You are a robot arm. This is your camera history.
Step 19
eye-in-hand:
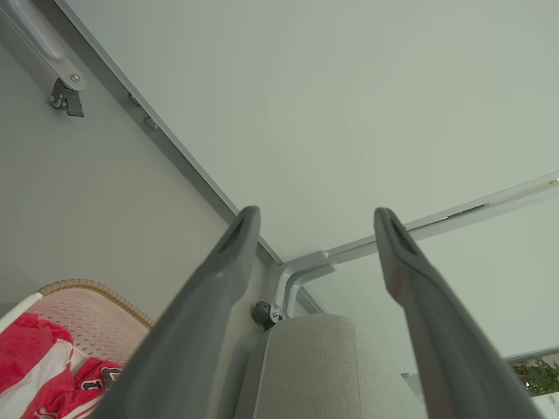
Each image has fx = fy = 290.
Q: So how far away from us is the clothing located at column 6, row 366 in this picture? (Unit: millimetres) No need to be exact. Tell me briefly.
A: The clothing located at column 6, row 366 sits about 328 mm away.
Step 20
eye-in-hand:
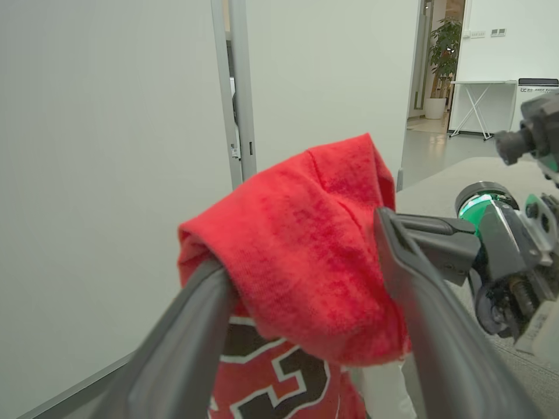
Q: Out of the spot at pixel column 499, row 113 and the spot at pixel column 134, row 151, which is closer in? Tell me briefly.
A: Should be the spot at pixel column 134, row 151.
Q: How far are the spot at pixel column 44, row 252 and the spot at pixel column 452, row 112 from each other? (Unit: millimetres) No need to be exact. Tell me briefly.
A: Approximately 4177 mm.
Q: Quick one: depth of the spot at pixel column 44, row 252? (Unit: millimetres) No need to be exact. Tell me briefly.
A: 521 mm.
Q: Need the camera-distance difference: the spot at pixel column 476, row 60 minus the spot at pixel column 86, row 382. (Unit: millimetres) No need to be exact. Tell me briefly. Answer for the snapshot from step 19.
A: The spot at pixel column 476, row 60 is farther by 108 mm.
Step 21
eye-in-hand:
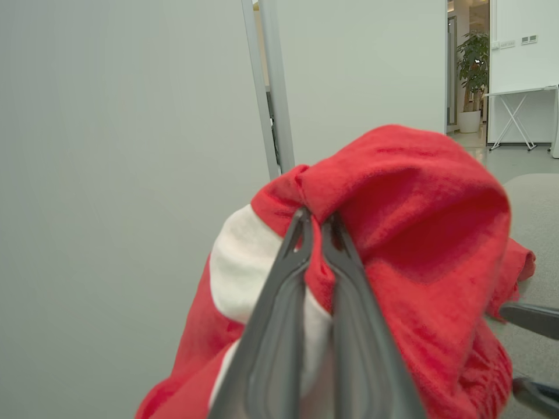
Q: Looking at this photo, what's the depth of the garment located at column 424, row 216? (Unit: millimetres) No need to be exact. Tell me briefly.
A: The camera is 80 mm from the garment located at column 424, row 216.
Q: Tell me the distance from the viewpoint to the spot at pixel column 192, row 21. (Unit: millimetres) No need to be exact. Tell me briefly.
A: I'd say 553 mm.
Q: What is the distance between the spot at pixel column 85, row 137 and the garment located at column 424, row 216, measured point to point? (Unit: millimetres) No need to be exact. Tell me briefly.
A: That's roughly 557 mm.
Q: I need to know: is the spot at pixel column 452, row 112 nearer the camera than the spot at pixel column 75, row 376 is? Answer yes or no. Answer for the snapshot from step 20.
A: no
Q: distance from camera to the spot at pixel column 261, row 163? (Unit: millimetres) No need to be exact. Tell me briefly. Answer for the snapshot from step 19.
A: Roughly 749 mm.
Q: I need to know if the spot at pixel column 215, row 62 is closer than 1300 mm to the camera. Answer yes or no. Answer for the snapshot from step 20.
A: yes
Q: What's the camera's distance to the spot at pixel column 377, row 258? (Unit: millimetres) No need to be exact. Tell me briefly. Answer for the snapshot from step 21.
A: It's roughly 87 mm from the lens.
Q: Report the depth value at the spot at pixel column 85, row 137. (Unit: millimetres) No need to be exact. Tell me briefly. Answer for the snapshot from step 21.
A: Looks like 489 mm.
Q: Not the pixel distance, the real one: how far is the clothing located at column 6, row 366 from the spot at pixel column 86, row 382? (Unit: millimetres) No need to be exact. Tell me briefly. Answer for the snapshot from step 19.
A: Just about 121 mm.
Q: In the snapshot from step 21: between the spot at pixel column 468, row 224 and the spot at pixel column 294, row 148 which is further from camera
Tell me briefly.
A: The more distant is the spot at pixel column 294, row 148.
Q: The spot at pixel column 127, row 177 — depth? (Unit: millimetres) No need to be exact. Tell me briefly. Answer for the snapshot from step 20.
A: I'd say 583 mm.
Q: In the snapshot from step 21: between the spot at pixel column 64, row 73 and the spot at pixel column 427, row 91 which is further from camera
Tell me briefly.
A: The spot at pixel column 427, row 91 is the more distant one.
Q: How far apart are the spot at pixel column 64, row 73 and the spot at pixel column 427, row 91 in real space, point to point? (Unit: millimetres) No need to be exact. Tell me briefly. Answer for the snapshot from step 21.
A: Approximately 1183 mm.
